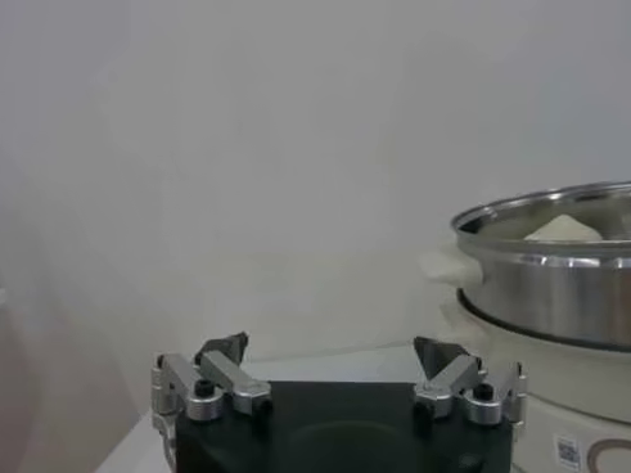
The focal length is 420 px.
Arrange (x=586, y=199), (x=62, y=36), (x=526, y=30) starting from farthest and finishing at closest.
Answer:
(x=62, y=36), (x=526, y=30), (x=586, y=199)

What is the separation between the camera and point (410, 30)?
0.580 metres

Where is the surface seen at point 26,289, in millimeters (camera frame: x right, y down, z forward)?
(-514, 95, 744)

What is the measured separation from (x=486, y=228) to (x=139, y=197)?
522 millimetres

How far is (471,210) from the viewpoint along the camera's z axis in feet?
1.469

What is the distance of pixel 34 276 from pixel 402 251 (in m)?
0.636

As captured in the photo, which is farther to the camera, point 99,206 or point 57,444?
point 57,444

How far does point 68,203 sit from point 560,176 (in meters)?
0.764

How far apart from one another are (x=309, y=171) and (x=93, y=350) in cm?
50.6

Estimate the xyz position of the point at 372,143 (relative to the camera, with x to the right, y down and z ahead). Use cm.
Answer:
(8.2, -13.5, 61.7)

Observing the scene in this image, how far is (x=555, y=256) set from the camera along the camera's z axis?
0.280 metres

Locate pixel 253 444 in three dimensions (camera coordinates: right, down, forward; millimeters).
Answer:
(-19, 63, 128)

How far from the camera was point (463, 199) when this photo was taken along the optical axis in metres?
0.616

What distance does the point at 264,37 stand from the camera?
606mm

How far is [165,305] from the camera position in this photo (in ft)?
2.341

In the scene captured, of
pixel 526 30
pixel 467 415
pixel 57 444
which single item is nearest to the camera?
pixel 467 415

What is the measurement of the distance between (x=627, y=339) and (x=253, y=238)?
19.89 inches

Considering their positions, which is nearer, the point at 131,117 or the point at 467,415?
the point at 467,415

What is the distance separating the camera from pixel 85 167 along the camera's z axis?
681 millimetres

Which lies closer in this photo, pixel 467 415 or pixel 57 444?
pixel 467 415

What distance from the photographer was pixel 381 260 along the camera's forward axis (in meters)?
0.648

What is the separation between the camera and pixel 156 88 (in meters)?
0.641

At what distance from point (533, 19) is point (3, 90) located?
801 millimetres
